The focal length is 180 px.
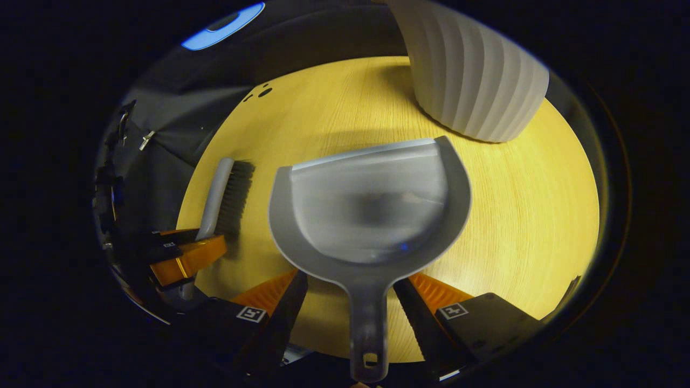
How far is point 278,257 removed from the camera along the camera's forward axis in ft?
0.685

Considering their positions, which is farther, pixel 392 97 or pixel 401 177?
pixel 392 97

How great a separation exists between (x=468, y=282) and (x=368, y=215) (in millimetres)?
148

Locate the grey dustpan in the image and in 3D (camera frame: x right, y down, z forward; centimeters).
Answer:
(372, 210), at (2.8, 1.5, 18.5)

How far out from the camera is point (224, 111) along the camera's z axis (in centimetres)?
52.2

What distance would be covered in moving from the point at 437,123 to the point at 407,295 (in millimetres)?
261

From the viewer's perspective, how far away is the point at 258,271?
20.8 centimetres

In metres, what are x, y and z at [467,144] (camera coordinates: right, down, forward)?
(0.173, -0.088, 0.192)

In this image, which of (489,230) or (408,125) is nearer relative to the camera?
(489,230)

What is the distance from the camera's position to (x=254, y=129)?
0.352 meters

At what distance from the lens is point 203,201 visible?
0.311 m

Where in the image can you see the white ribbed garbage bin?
[474, 75]

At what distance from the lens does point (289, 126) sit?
308 millimetres

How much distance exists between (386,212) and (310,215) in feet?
0.283

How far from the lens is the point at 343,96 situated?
306 millimetres

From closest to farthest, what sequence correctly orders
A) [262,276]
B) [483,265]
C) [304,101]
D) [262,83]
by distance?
1. [483,265]
2. [262,276]
3. [304,101]
4. [262,83]

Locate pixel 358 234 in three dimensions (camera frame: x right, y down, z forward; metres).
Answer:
(0.013, 0.043, 0.179)

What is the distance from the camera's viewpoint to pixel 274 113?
13.91 inches

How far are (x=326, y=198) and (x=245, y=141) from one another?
0.305m
